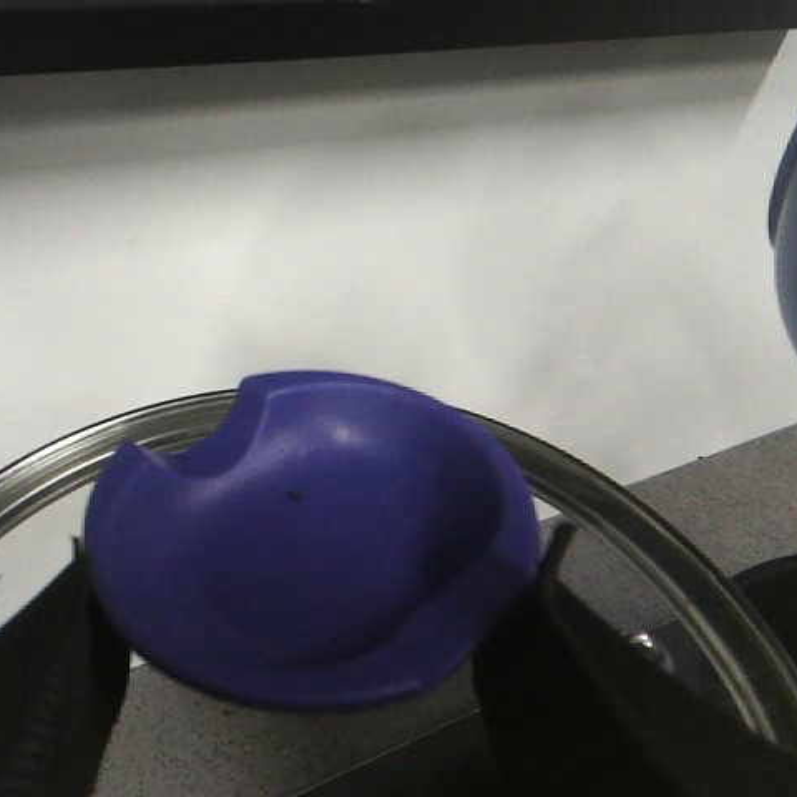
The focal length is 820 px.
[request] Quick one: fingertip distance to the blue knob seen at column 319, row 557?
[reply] 0.7 centimeters
